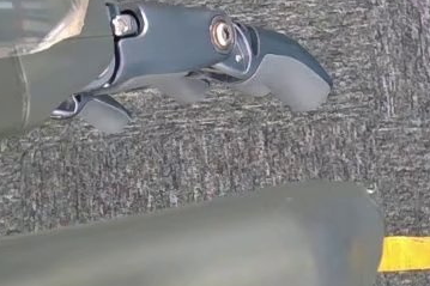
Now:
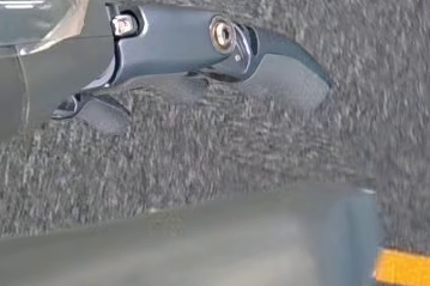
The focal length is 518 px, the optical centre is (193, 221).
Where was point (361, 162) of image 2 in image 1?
out of view
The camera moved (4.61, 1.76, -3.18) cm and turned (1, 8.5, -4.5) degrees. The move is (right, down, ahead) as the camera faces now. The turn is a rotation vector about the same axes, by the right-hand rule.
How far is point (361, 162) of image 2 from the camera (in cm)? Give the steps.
Match in image 1: out of view, so can't triangulate
Depth ≈ 55.0 cm
